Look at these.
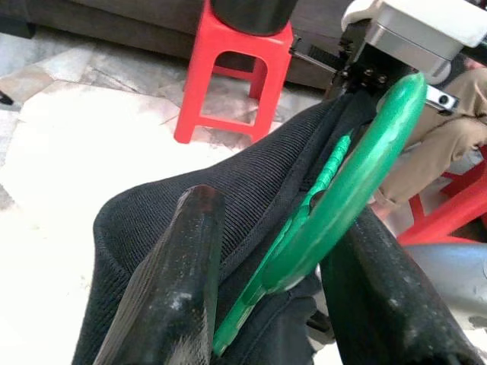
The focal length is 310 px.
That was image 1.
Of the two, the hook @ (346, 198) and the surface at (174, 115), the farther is the surface at (174, 115).
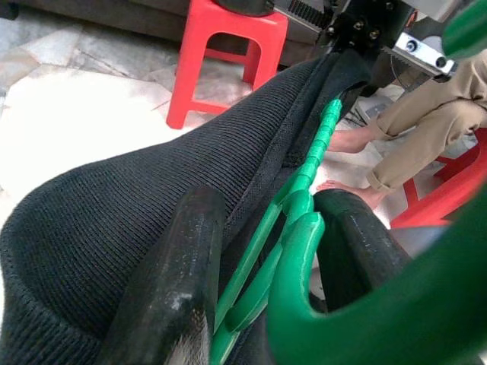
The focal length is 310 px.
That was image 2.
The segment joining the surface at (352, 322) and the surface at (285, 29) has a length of 91.5 cm.
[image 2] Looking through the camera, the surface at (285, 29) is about 84.6 cm away.
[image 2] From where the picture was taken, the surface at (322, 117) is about 13.1 cm away.
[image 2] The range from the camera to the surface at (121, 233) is 9.4 cm.
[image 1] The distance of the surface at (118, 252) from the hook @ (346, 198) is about 8.0 cm.
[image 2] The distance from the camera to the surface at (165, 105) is 106.3 cm.
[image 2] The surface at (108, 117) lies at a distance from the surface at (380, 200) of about 92.3 cm.
